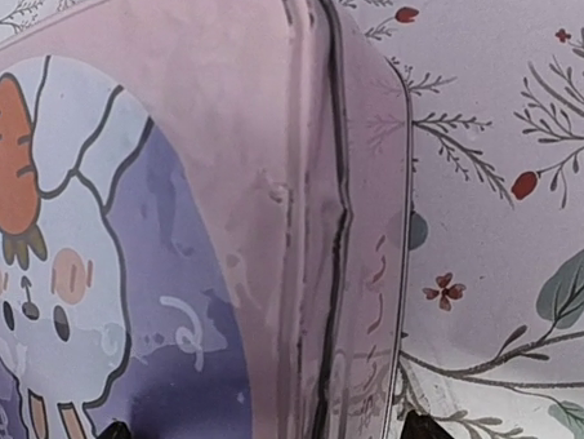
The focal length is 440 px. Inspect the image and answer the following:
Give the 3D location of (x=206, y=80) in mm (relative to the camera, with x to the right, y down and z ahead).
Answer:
(-14, -24, 72)

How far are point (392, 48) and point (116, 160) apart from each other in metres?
0.087

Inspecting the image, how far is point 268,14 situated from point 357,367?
0.239 ft

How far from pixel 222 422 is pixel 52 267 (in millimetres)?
59

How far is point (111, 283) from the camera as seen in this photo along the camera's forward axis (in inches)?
3.46

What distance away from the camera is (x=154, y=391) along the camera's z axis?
0.084 meters

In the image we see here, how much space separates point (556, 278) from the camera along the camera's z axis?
0.348 ft

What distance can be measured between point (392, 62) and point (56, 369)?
131 mm

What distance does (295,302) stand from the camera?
6.7 cm

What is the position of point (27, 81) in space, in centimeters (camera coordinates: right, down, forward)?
(-7.1, -3.7, 10.0)

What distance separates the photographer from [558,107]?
0.341ft

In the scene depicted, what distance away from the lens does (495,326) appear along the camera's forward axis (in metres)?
0.114

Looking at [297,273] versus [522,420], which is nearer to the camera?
[297,273]

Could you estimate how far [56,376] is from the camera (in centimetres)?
10.3

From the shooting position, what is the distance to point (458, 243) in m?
0.119

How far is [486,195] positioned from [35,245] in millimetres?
123

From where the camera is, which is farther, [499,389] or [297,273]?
[499,389]

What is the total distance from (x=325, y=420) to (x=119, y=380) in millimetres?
47

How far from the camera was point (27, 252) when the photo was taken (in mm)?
104

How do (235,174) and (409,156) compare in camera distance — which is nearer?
(235,174)

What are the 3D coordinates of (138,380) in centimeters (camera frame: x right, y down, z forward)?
(-3.3, 3.5, 8.6)
